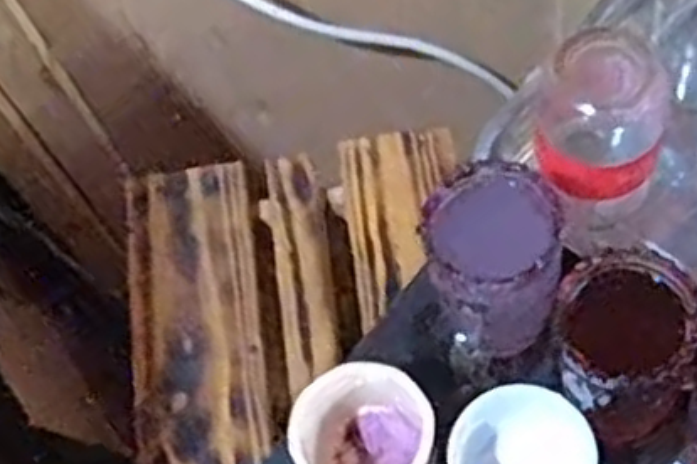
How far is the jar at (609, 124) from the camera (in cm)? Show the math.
Edges: (603, 28), (604, 219)
Physical size ≈ 11.8 cm
Size in pixels = √((604 − 603)² + (219 − 28)²) = 191 px
Focal length ≈ 1050 px
Depth = focal length × physical size / size in pixels = 1050 × 11.8 / 191 = 64.9 cm
